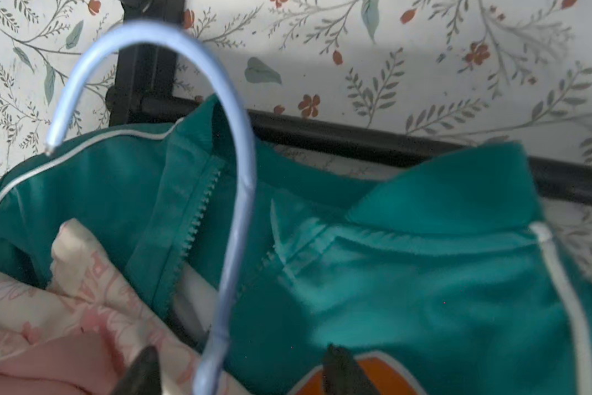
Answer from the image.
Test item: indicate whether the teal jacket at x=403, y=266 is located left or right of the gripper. Right, I think.
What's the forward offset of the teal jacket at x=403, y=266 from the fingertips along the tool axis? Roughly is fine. About 4 cm, forward only.
